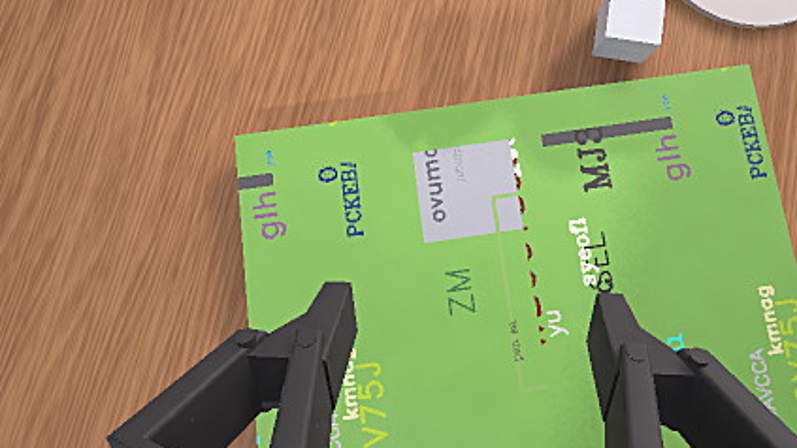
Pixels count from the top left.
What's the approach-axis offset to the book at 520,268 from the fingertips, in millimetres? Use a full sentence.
The axial distance from the jaws to the book at 520,268 is 53 millimetres.

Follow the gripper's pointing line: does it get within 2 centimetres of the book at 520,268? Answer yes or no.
no

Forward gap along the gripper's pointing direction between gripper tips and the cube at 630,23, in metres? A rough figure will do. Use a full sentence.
Depth-wise, along the approach, the cube at 630,23 lies in front of the fingers by 0.11 metres.

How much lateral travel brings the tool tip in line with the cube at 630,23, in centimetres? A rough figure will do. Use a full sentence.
Relative to the jaws, the side-to-side position of the cube at 630,23 is 6 centimetres right.

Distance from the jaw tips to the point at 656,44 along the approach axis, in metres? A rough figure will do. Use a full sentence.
Projected onto the approach axis, the distance from the fingertips to the point at 656,44 comes to 0.11 metres.

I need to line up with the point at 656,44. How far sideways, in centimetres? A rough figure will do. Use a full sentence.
Taken left-right from the claw, the point at 656,44 is located 7 centimetres right.

